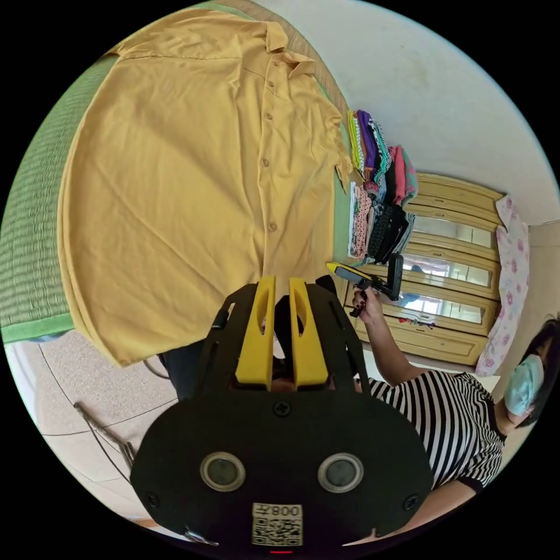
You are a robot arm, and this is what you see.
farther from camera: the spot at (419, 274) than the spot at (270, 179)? Yes
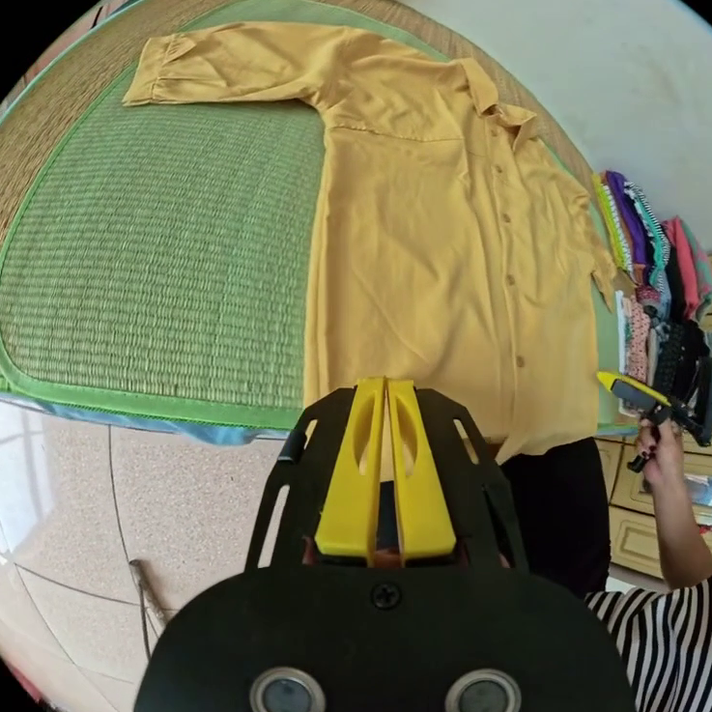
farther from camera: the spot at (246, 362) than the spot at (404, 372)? No
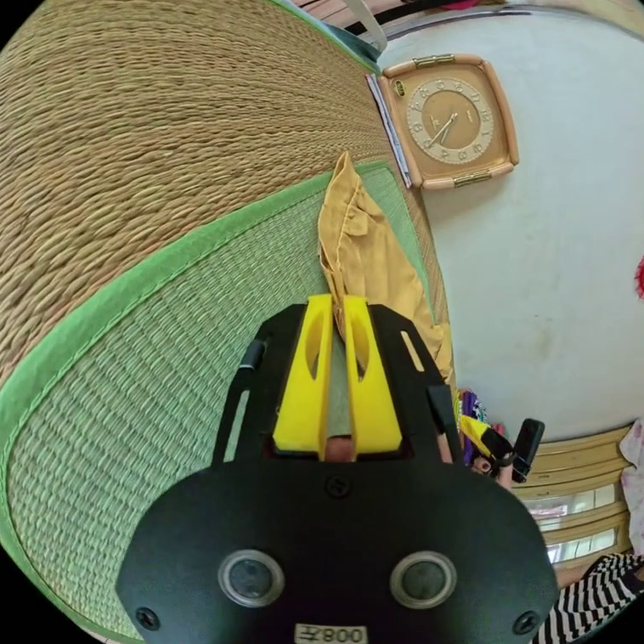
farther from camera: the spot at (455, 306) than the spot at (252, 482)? Yes
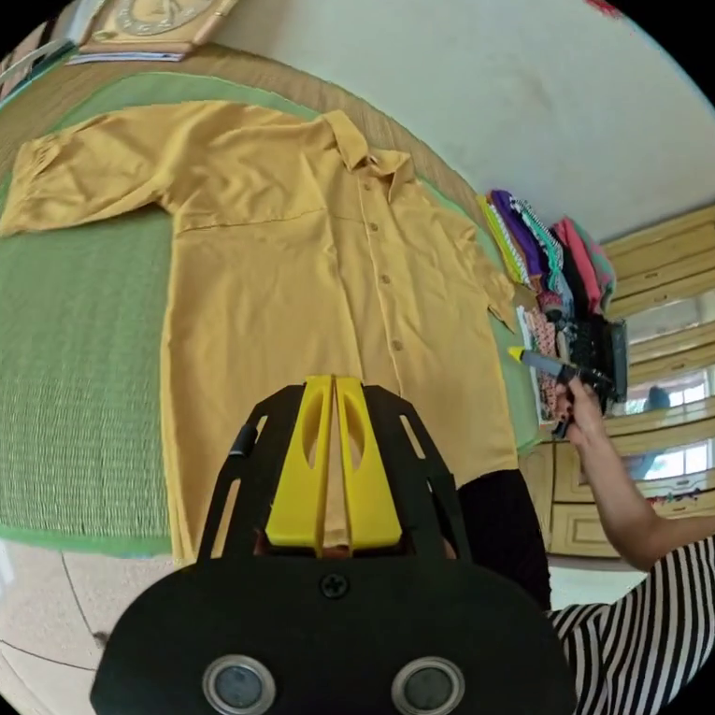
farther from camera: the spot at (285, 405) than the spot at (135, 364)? No
